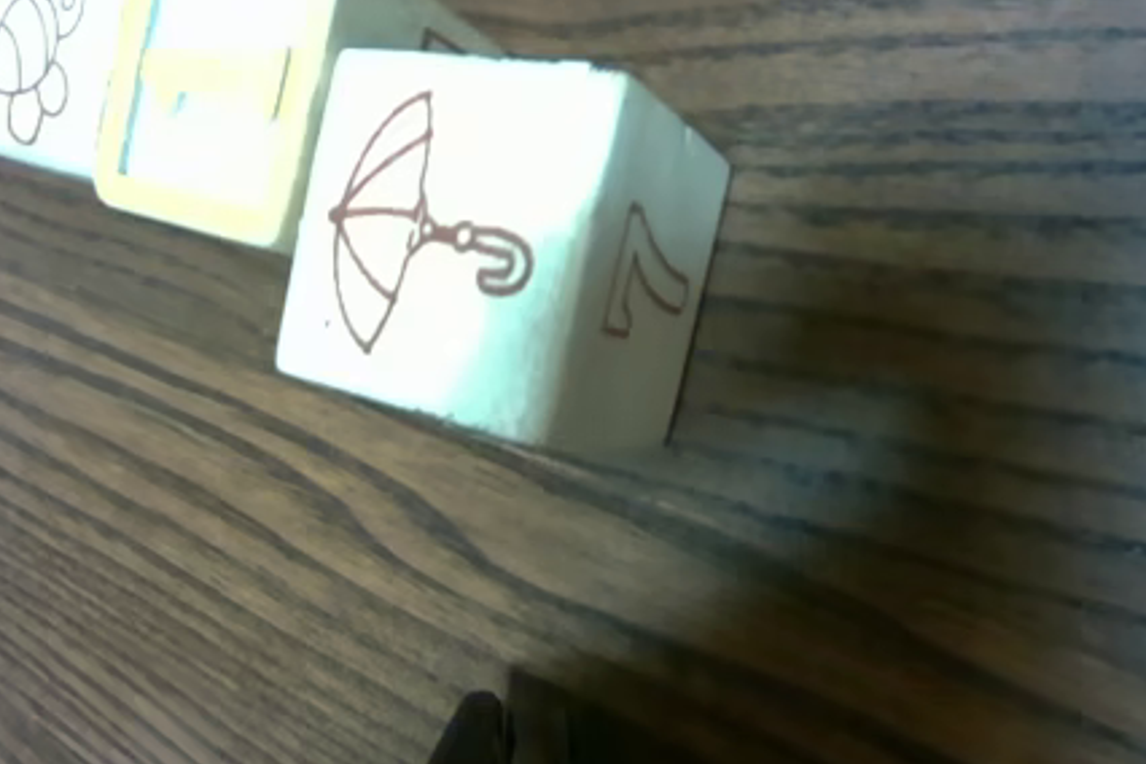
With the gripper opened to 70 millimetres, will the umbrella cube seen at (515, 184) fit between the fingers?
yep
